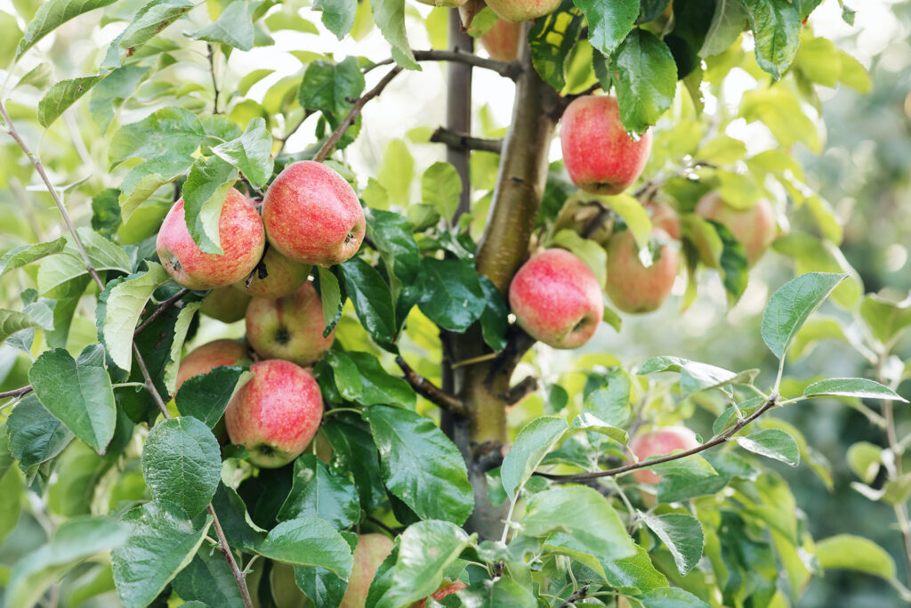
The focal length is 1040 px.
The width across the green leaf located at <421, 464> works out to 5.5 cm.
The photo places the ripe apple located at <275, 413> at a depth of 73.7 cm.
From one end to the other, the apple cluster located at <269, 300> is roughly 21.4 cm.
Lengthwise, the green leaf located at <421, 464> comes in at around 10.2 cm.
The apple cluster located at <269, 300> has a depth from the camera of 78.6 cm.
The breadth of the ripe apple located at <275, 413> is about 7.8 cm.
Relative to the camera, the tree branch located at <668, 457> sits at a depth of 69.7 cm.
